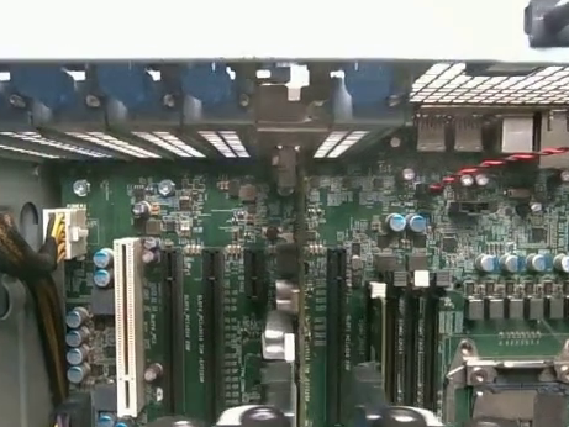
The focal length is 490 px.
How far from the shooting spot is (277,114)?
13.5cm

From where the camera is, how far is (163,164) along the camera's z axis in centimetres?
24.1

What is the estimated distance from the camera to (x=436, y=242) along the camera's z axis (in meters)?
0.24

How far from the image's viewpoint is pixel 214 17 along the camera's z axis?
0.09 metres

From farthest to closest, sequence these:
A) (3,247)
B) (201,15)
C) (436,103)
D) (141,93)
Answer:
(436,103) > (3,247) > (141,93) > (201,15)

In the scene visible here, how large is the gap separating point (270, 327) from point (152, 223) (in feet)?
0.30

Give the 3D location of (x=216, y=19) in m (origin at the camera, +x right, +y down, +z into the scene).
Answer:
(-0.013, -0.036, 0.092)

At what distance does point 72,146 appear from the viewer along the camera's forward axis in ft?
0.60

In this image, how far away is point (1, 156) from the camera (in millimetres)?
198

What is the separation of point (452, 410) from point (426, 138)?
13.8 centimetres

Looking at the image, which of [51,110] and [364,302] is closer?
[51,110]

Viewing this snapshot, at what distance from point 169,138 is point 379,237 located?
12.3 cm

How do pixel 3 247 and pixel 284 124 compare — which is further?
pixel 3 247

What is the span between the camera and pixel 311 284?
242 mm

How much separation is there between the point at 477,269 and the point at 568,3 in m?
0.17

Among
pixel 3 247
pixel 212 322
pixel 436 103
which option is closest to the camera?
pixel 3 247

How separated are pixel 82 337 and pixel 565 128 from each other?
9.68 inches

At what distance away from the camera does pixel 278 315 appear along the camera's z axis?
18.9cm

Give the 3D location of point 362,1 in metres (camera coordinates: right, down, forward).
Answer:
(0.015, -0.040, 0.092)

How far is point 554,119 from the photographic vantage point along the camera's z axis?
21.3 centimetres

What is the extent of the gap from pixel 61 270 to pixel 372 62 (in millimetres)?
200

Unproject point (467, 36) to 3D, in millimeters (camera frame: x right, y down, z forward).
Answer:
(35, -34, 93)
